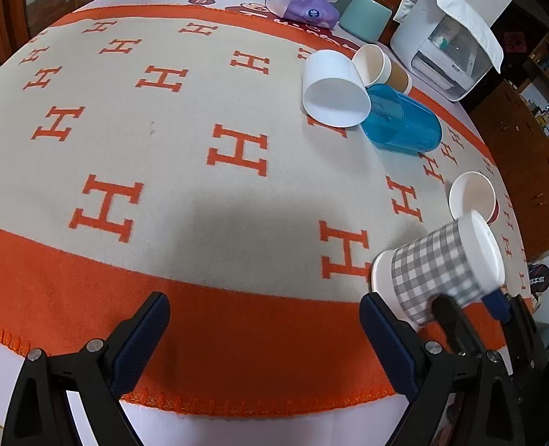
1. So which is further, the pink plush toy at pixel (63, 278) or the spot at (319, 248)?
Not in the image.
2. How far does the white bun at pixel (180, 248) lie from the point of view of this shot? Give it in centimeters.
No white bun in view.
3. Estimate how far the spot at (95, 152) lies from the blue cup at pixel (402, 125) in the physical scene. Give it in centimeters.
27.6 cm.
4. How far is the spot at (310, 315) to the H-patterned tablecloth at pixel (183, 125)? Give it in centimeters.
16.9 cm.
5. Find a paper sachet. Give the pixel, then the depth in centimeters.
Not in this picture.
